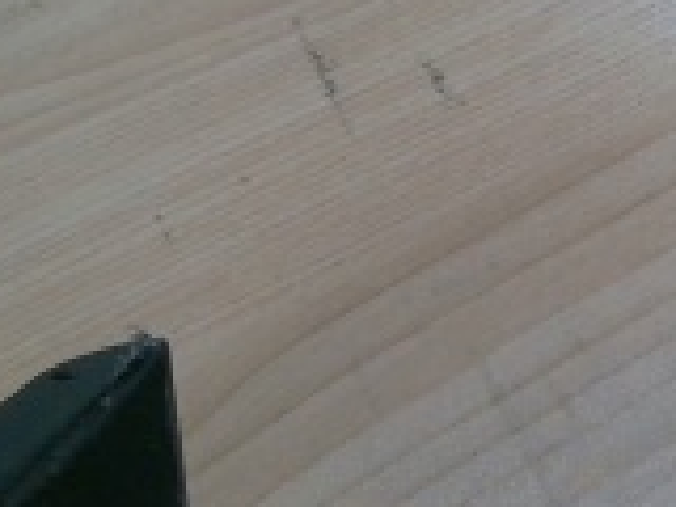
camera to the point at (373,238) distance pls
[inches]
about 7.0 inches

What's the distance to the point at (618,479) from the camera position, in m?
about 0.136 meters

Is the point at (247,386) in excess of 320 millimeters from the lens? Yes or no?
no

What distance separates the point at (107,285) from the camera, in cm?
about 19.3 centimeters

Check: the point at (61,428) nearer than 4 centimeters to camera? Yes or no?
no

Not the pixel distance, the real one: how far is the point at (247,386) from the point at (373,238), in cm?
about 3.7 centimeters

